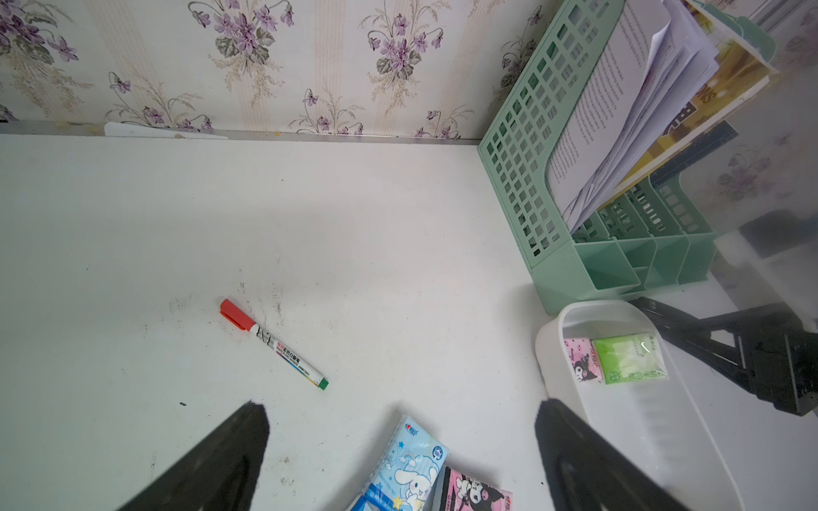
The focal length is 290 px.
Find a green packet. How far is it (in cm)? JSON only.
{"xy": [632, 360], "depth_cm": 38.0}
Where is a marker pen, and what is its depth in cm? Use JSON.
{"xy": [231, 311], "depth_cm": 31.2}
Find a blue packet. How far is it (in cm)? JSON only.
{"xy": [398, 486], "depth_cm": 26.5}
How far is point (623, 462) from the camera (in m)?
0.07
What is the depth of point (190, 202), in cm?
36.7
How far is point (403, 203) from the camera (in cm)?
45.6
